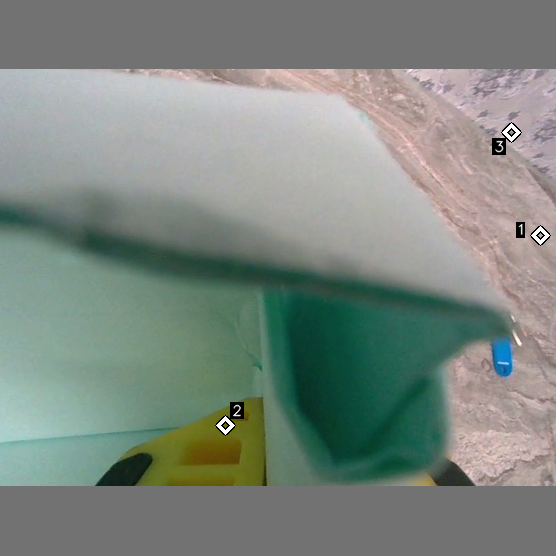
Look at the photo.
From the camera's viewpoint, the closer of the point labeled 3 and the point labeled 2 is the point labeled 2.
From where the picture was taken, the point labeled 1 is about 16.4 inches away.
